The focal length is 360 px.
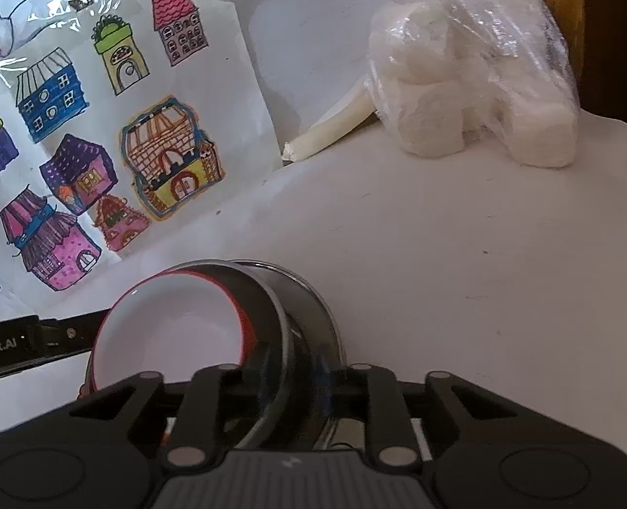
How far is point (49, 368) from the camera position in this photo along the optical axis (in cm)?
25.2

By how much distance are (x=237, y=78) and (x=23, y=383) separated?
0.352 meters

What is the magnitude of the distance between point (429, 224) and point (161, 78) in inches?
9.54

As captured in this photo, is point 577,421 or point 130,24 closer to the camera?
point 577,421

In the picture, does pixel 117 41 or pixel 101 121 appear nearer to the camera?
pixel 117 41

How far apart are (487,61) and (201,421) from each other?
291 mm

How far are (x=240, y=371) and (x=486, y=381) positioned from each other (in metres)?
0.152

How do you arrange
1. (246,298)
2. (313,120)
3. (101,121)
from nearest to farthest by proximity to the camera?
(246,298) < (101,121) < (313,120)

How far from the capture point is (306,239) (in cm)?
28.2

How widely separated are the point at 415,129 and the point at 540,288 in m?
0.168

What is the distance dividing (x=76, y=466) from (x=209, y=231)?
275 mm

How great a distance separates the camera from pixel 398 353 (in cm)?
20.5

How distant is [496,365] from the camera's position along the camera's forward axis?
0.184 m

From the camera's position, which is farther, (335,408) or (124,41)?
(124,41)

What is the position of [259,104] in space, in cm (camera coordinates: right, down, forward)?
(-4.7, -13.7, 30.6)

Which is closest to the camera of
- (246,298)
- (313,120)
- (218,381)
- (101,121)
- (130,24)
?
(218,381)

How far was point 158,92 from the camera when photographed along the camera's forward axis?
10.04 inches

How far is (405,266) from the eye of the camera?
245 millimetres

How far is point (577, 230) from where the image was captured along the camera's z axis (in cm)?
22.4

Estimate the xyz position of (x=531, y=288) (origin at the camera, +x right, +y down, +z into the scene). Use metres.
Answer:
(0.146, 0.021, 0.208)

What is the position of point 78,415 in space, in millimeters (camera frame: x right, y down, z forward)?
(-51, 35, 61)

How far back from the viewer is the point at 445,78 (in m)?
0.254

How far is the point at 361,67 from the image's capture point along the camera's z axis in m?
0.331
